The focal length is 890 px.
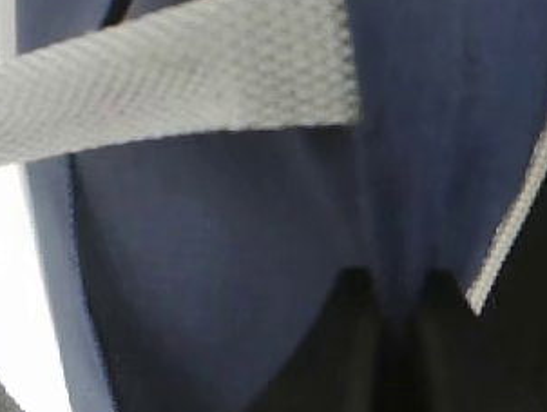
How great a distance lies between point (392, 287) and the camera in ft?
0.355

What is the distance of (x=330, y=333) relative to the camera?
0.321 ft

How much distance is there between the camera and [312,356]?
9.3cm

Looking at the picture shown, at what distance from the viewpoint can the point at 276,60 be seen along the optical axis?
0.360 feet

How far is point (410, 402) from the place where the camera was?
4.05 inches

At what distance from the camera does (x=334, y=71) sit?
10.8cm

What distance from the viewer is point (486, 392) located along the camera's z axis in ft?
0.279

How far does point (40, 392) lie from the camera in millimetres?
312

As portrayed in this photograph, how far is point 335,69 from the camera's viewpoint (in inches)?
4.23
